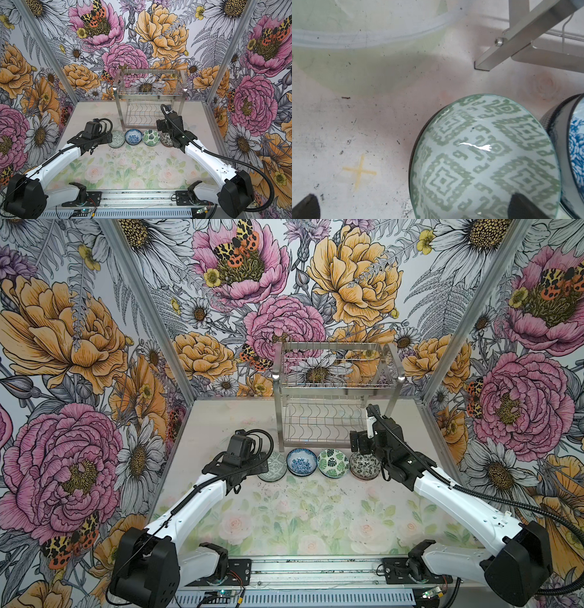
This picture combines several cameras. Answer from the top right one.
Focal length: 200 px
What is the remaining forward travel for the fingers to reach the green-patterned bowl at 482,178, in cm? 7.7 centimeters
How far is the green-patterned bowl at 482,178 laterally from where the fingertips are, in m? right 0.068 meters
